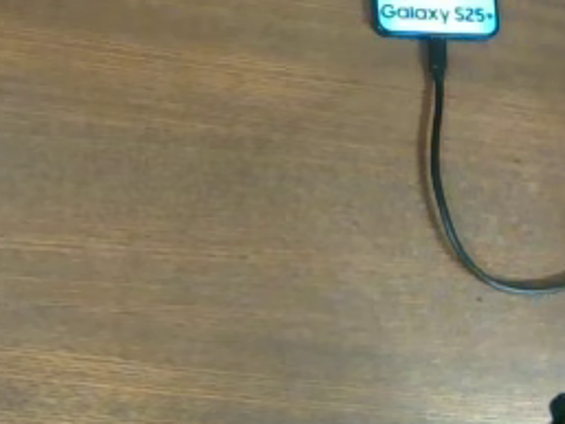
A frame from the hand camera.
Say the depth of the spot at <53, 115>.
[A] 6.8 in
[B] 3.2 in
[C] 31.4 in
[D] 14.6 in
D

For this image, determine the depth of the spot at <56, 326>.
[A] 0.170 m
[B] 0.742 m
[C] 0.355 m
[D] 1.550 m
C

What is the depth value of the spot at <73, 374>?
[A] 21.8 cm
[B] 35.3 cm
B

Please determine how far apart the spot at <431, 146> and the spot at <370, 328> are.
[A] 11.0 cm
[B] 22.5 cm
A

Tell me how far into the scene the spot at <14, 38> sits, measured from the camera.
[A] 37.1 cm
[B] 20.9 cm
A

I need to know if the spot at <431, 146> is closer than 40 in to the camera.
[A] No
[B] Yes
B

